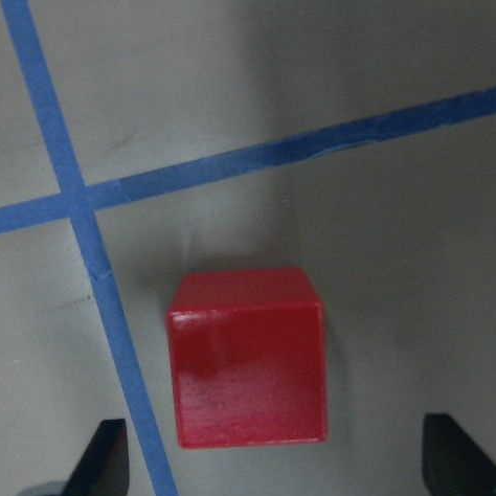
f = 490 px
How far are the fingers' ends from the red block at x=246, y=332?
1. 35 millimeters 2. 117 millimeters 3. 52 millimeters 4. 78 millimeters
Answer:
1
